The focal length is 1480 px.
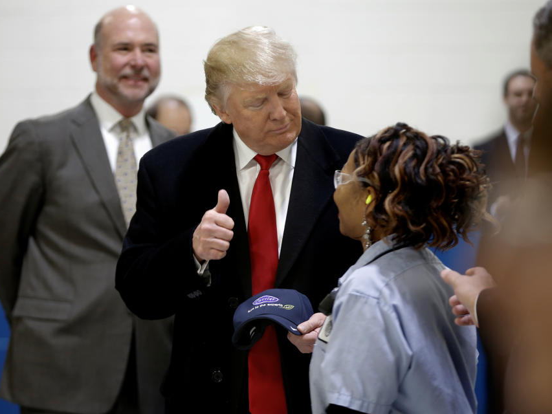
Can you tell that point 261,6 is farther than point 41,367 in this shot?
Yes

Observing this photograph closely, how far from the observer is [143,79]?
524 centimetres

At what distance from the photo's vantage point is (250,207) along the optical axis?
11.5 feet

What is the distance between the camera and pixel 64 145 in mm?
5022

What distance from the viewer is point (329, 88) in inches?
332

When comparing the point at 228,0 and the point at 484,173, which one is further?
the point at 228,0

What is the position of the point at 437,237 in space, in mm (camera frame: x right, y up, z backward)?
(303, -56, -2770)

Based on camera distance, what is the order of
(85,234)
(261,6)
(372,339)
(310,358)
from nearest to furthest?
(372,339) < (310,358) < (85,234) < (261,6)

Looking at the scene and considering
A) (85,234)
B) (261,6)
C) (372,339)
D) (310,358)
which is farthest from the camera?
(261,6)

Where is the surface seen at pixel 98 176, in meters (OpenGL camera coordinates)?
(-0.59, 0.10, -4.95)

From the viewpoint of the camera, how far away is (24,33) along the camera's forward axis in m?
8.49

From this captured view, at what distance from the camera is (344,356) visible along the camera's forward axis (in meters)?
2.63

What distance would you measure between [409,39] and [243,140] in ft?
16.3

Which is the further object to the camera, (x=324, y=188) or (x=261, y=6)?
(x=261, y=6)

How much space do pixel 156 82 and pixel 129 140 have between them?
299 mm

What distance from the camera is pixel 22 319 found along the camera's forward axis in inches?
194

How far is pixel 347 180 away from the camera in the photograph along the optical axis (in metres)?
2.97

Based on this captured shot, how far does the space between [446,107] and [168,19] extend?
1.66 metres

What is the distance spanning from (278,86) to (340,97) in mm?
5078

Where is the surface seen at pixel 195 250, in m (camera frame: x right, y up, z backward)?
(-0.18, -0.10, -3.24)

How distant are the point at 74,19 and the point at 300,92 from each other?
1355 mm

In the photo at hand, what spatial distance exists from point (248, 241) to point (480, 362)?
4.36 m

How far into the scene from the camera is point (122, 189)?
498cm
